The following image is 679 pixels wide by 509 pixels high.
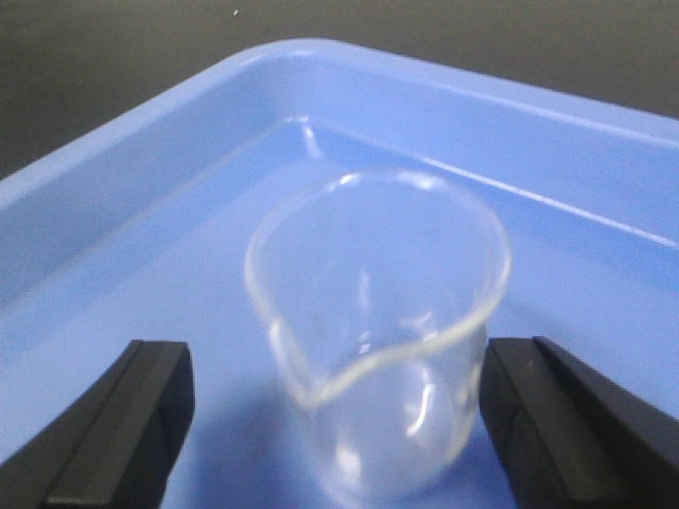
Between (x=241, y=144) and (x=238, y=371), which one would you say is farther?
(x=241, y=144)

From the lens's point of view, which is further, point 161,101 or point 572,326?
point 161,101

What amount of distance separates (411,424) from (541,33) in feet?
0.867

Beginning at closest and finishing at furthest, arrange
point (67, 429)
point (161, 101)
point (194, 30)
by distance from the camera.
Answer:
1. point (67, 429)
2. point (161, 101)
3. point (194, 30)

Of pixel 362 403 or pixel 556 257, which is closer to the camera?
pixel 362 403

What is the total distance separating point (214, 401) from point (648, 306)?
0.130 m

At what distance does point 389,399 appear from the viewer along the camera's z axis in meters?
0.143

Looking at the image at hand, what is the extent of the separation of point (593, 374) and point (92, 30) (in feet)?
1.336

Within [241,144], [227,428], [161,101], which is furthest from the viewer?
[241,144]

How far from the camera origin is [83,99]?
0.302 meters

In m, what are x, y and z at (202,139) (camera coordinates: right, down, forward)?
(-0.056, -0.041, 0.217)

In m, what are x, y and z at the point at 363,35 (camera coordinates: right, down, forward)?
(0.015, -0.127, 0.332)

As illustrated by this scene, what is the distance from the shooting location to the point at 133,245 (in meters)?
0.199

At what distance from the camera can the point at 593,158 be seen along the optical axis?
0.175 metres

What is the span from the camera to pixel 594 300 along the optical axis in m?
0.162

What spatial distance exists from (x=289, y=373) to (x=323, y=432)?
0.020 m

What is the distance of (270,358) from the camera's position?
158mm

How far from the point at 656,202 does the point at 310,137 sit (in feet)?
0.457

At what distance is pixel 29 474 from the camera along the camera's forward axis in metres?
0.075

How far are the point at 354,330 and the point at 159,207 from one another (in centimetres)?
10.0

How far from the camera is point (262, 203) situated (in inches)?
8.47

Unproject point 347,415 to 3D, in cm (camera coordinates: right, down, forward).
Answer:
(0.2, 4.8, 14.2)

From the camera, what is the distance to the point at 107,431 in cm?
8.7
